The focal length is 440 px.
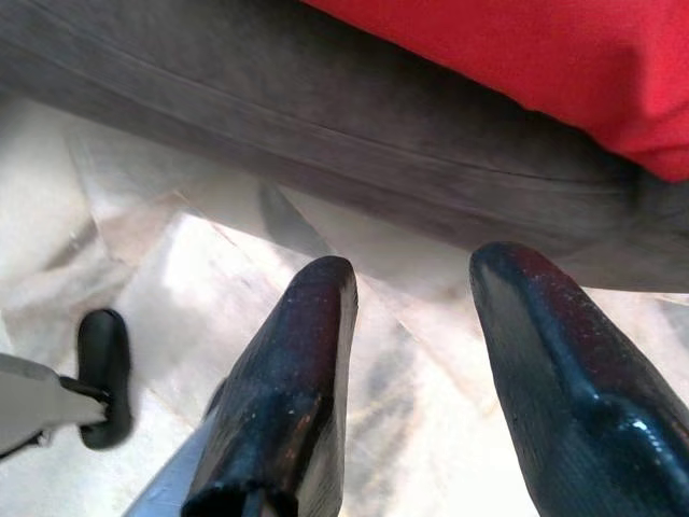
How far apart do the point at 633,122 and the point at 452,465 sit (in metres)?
0.554

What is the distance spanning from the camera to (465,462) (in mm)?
616

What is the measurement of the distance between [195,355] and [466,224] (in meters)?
0.451

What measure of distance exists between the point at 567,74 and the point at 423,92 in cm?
7.3

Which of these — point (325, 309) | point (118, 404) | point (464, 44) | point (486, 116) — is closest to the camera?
point (325, 309)

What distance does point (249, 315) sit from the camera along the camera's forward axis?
0.612 meters

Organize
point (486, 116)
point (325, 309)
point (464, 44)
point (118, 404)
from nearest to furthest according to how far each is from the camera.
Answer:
point (325, 309), point (464, 44), point (486, 116), point (118, 404)

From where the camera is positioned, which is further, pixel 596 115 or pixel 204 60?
pixel 204 60

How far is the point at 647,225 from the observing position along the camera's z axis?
0.253 meters

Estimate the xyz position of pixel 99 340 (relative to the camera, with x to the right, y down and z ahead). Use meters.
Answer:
(-0.330, 0.122, 0.578)

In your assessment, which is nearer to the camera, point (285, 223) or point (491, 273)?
point (491, 273)

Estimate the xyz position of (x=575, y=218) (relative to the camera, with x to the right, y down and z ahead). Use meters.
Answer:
(0.141, -0.020, 0.262)

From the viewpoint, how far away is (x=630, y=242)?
26.5 cm

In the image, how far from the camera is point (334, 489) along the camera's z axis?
63 millimetres

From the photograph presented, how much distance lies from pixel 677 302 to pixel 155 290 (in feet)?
2.576

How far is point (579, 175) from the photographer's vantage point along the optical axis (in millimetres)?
243

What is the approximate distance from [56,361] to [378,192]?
547 millimetres

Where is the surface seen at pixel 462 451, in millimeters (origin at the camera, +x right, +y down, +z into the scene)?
(170, 290, 617)

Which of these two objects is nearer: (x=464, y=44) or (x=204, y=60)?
(x=464, y=44)

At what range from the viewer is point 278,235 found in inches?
24.63

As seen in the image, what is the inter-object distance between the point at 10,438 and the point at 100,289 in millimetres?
243

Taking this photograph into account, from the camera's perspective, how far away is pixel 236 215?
624 mm

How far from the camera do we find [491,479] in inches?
24.24
